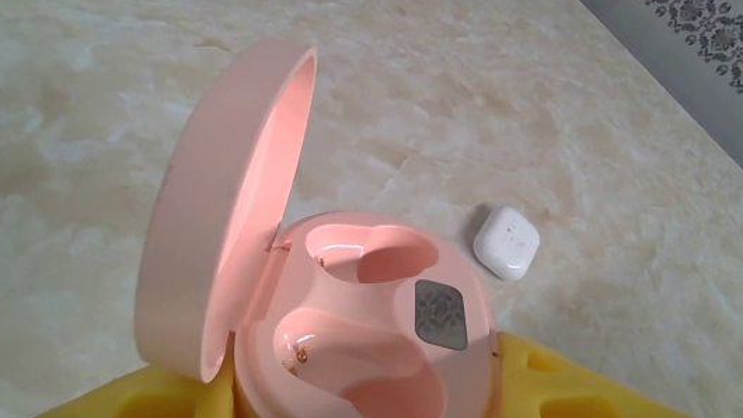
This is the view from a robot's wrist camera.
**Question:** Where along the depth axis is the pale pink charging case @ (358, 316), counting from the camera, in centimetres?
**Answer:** It's roughly 8.4 cm from the lens.

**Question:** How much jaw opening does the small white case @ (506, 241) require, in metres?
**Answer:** Probably around 0.043 m.

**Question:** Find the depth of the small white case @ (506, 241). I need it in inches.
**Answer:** Roughly 15.9 in.

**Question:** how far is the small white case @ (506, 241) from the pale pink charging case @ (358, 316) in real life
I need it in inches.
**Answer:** Approximately 13.3 in.

